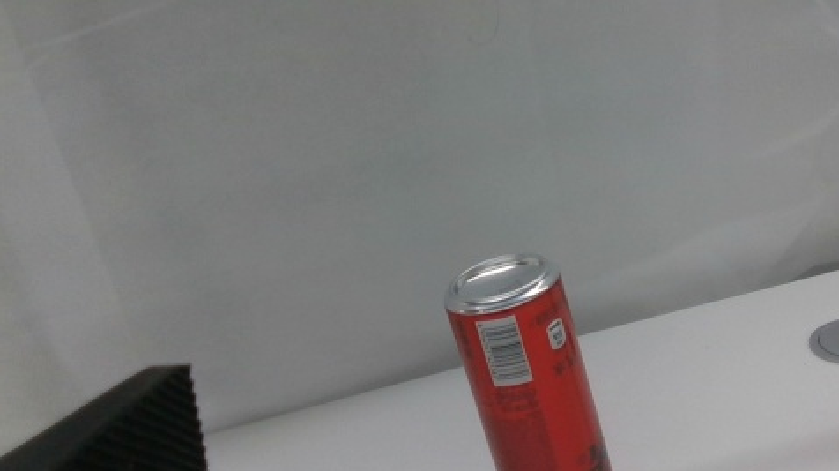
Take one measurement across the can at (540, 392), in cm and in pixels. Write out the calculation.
True span ~ 5.1 cm
Endpoints: (478, 409), (587, 380)
Span in pixels = sqrt((587 - 478)**2 + (409 - 380)**2) = 113 px
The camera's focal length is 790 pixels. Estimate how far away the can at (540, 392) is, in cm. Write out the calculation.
Distance from the camera = focal length * true span / span in pixels = 790 * 5.1 / 113 = 35.7 cm
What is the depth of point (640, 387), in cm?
51.1
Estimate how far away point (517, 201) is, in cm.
59.5
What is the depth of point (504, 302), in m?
0.336
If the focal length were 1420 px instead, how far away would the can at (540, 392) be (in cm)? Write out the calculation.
Distance from the camera = focal length * true span / span in pixels = 1420 * 5.1 / 113 = 64.1 cm
